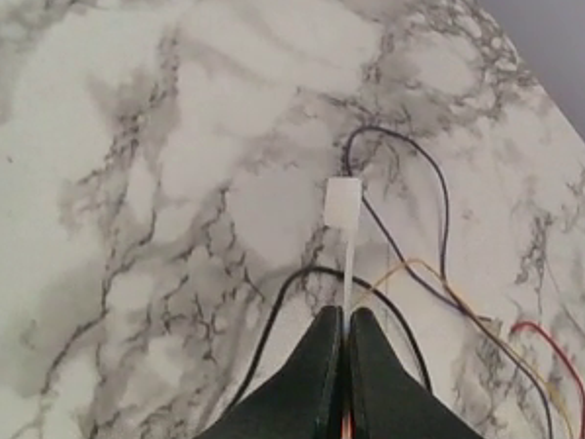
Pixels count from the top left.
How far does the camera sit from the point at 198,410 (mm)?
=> 262mm
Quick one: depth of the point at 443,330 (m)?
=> 0.376m
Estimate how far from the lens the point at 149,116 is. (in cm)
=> 31.6cm
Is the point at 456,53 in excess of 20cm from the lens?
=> yes
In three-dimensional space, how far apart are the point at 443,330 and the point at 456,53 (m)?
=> 0.256m
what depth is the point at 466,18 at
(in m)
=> 0.607m
